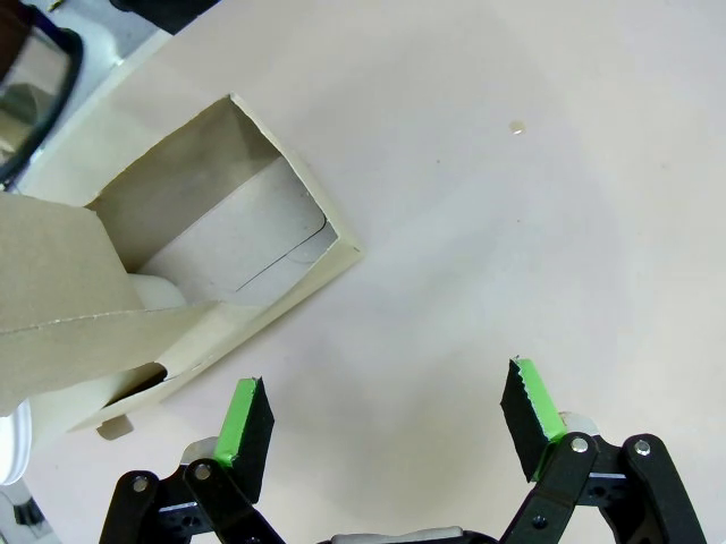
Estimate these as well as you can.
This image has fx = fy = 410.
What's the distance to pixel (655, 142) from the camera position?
around 219 mm

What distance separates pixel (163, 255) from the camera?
around 264 mm

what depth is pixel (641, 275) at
around 216 mm

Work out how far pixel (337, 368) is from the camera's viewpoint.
around 241 mm

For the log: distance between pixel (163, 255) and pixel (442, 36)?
around 246 mm

